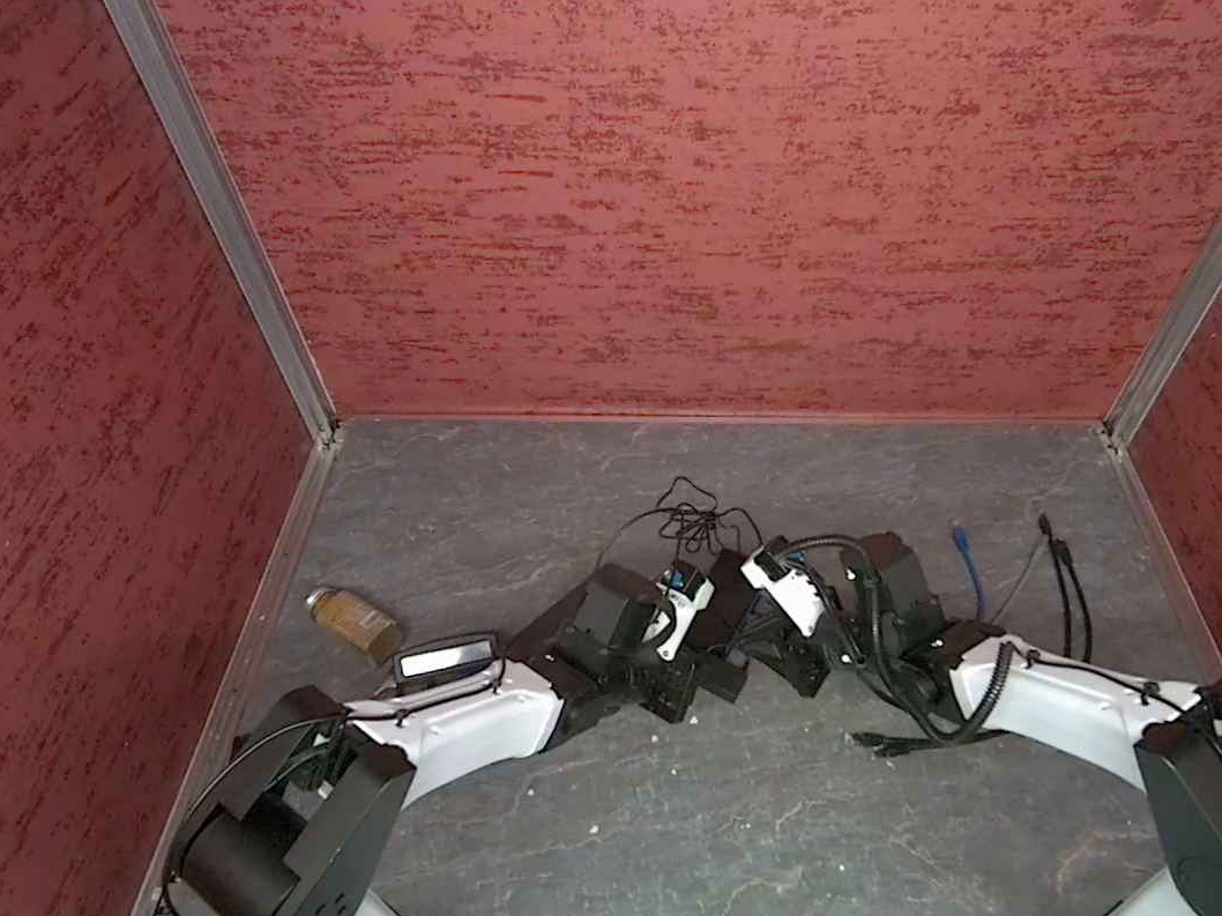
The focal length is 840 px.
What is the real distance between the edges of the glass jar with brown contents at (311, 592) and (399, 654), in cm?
13.4
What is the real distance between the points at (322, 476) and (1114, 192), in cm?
110.6
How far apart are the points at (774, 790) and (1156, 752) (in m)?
0.48
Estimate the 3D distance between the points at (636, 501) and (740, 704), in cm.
32.7
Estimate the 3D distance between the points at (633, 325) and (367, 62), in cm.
43.0
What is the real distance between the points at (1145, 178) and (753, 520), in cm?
62.1
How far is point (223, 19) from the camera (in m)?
0.85
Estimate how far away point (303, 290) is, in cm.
110.5
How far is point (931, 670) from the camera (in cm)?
67.2
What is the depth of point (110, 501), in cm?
81.2
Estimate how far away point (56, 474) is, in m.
0.75
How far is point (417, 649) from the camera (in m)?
0.96
